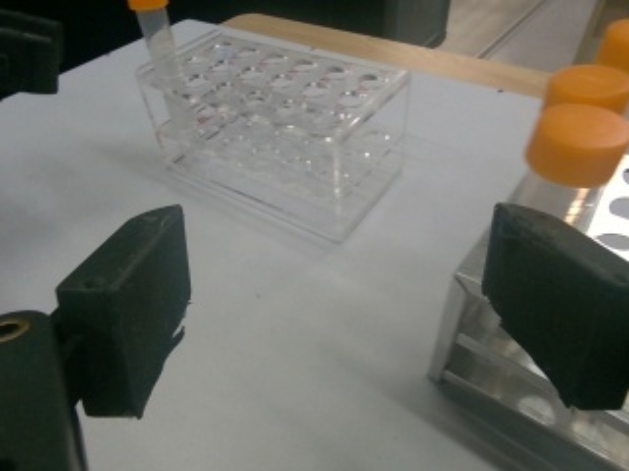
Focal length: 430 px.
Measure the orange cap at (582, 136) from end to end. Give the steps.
Physical span ≈ 2.1 cm
Edges: (563, 184), (595, 106)
Apparent span = √((595 − 563)² + (184 − 106)²) = 84 px
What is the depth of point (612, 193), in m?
0.16
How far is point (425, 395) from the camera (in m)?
0.19
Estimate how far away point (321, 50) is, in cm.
46.0
